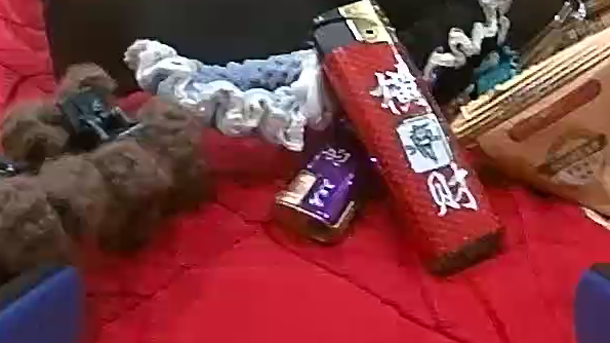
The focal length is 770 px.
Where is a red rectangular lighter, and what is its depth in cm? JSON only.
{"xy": [437, 193], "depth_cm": 20.7}
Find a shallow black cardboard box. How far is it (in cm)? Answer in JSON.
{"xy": [209, 17], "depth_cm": 25.6}
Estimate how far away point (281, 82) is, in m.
0.236
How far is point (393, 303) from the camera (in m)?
0.194
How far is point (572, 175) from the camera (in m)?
0.224
